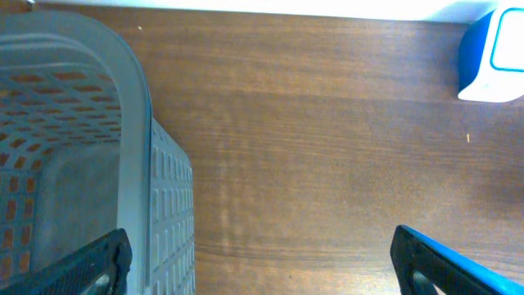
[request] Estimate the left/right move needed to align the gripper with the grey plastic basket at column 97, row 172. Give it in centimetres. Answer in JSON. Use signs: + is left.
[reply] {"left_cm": 27.0}
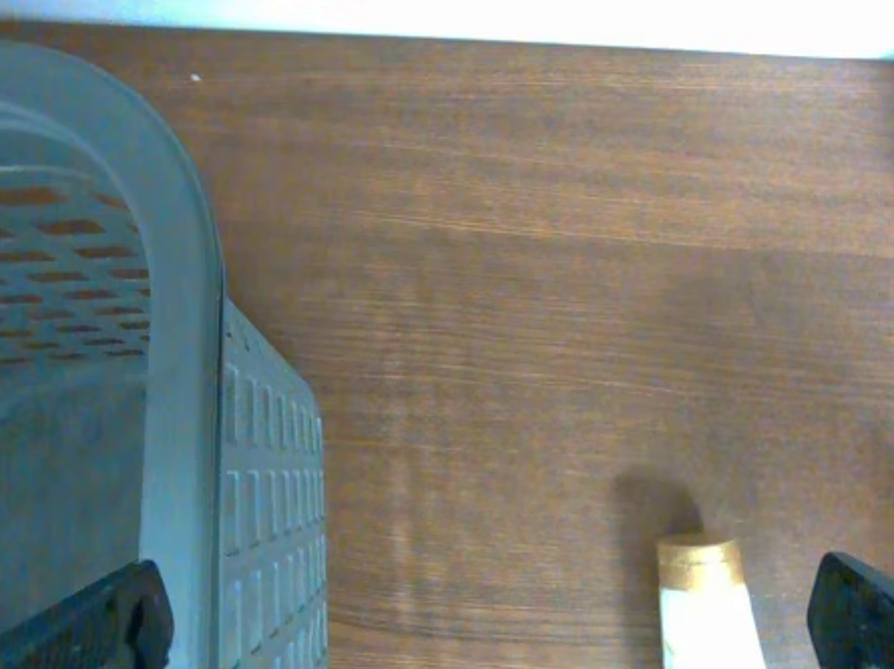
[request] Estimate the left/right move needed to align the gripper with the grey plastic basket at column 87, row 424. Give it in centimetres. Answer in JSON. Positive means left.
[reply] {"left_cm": 27.1}
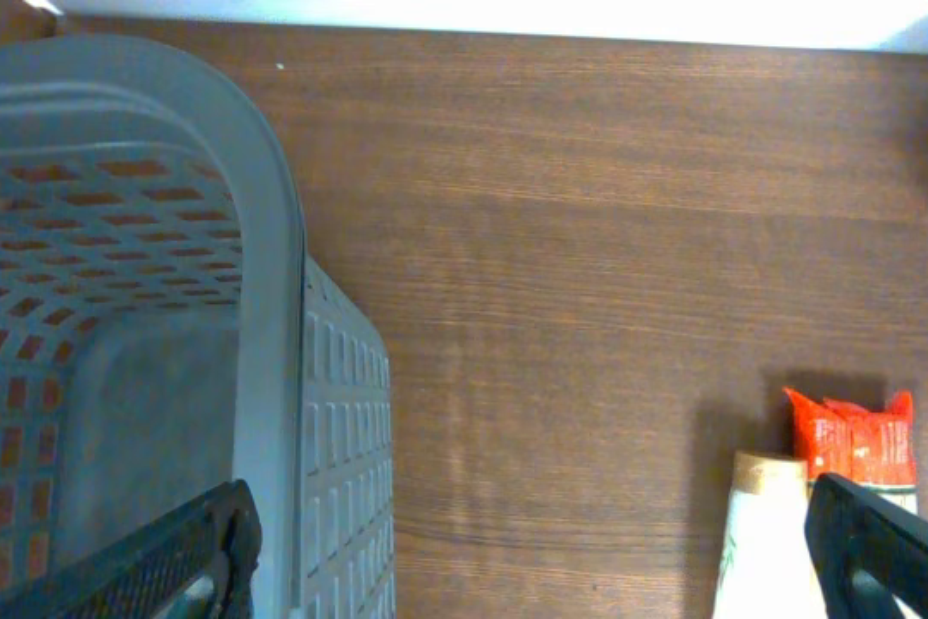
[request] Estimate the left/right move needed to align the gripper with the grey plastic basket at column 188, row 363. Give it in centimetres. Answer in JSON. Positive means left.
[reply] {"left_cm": 27.1}
